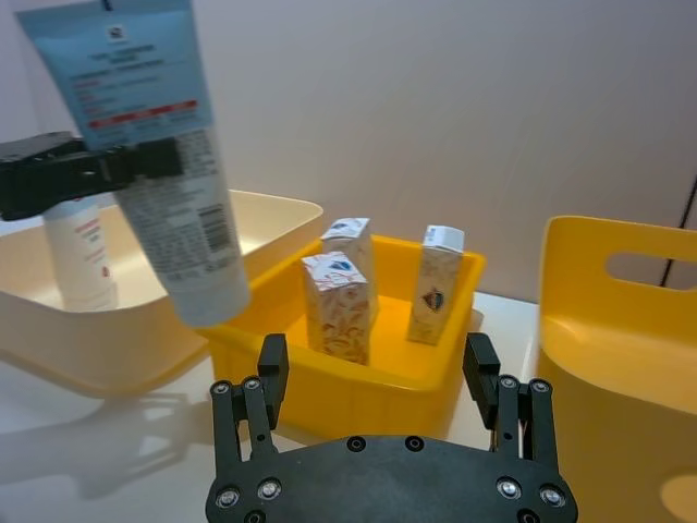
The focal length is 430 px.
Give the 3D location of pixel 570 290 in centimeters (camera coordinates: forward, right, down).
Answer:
(44.3, 22.9, 3.0)

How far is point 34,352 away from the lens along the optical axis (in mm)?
346

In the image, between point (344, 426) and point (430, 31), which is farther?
point (430, 31)

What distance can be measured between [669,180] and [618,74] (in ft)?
0.37

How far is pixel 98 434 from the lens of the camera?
300 millimetres

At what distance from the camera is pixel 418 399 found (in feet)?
0.81

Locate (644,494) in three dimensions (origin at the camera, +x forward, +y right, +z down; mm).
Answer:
(191, 132, 105)

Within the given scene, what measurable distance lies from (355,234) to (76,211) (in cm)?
26.4

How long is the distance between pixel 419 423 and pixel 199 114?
0.712 ft

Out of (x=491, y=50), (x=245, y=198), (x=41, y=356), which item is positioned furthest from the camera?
(x=245, y=198)

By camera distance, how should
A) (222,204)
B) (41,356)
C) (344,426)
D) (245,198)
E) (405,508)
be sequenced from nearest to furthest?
(405,508)
(222,204)
(344,426)
(41,356)
(245,198)

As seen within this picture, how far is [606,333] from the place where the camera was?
0.44 m

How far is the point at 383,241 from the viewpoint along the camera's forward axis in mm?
481

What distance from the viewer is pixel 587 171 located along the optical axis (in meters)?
0.44

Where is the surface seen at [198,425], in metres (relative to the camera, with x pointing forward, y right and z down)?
(0.310, -0.111, 0.119)

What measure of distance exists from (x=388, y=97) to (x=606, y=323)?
0.34 m

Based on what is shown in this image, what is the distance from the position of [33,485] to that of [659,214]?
0.56m

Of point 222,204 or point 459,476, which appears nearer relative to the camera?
point 459,476

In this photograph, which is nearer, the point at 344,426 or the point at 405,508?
the point at 405,508

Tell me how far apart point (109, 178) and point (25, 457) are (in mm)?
220

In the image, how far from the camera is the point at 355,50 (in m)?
0.49

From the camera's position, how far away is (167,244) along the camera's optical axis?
230mm

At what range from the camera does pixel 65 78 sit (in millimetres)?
200
